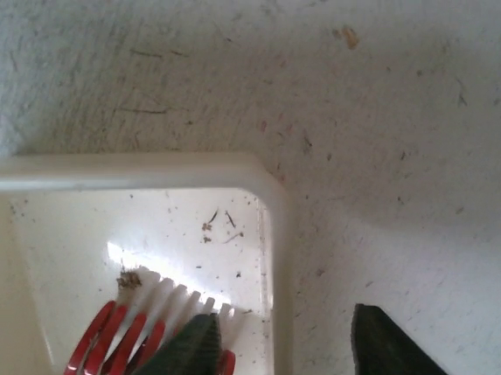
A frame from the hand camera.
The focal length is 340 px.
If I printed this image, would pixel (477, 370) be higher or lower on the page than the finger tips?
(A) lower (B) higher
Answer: (A)
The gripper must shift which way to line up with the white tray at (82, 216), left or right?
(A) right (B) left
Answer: (B)
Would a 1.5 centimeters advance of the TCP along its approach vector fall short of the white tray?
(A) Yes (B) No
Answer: (A)
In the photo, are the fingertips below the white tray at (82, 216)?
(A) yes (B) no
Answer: (A)
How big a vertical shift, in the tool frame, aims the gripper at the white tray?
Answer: Up: 1.6 centimeters
